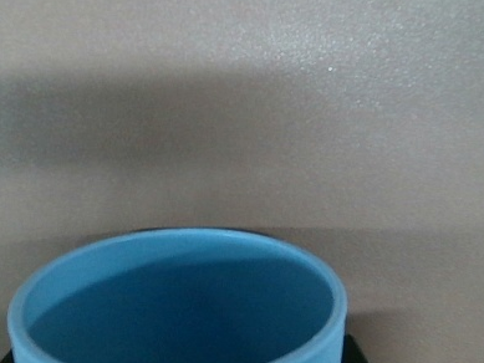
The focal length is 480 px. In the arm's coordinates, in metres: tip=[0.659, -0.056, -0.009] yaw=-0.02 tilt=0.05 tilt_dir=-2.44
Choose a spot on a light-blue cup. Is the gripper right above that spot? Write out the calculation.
Light-blue cup: pixel (171, 347)
Where the gripper would land: (187, 344)
Gap right in the image ≈ -0.004 m
Gap up in the image ≈ 0.006 m
Image right, in the arm's axes = (cos(yaw), sin(yaw)) = (cos(-0.02), sin(-0.02)) = (1.000, -0.020)
Image up, in the arm's axes = (-sin(yaw), cos(yaw)) = (0.020, 1.000)
Move = gap right * image right + gap up * image up = -0.004 * (1.000, -0.020) + 0.006 * (0.020, 1.000) = (-0.004, 0.006) m
Goal = tip + move = (0.659, -0.056) + (-0.004, 0.006) = (0.655, -0.050) m
Length of the move = sqrt((-0.004)^2 + 0.006^2) = 0.007 m
Lined up (within 0.02 m)? 0.007 < 0.02, so yes
